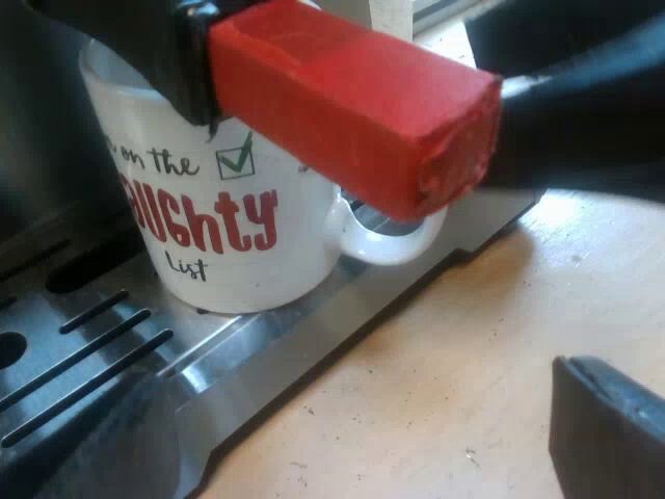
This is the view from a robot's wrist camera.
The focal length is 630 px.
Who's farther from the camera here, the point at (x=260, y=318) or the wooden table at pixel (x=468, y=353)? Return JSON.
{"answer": "wooden table at pixel (x=468, y=353)"}
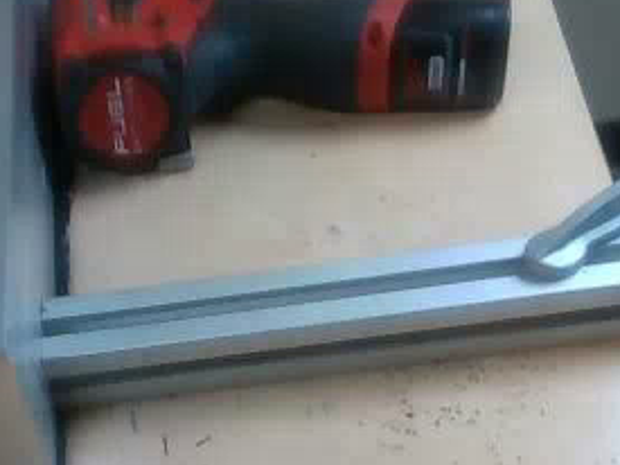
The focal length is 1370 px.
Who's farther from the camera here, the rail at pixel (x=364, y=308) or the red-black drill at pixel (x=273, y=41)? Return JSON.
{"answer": "red-black drill"}
